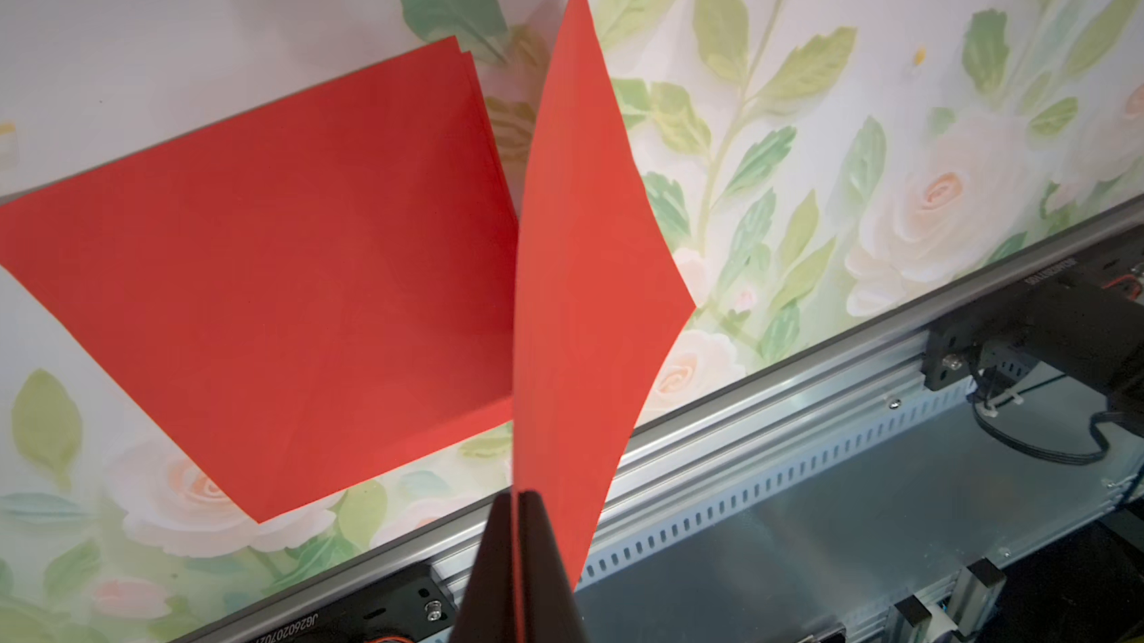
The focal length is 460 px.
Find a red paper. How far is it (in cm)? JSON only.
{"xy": [276, 267], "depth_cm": 19.9}
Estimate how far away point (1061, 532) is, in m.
0.624
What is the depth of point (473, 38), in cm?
18.0
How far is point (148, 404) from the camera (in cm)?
21.2
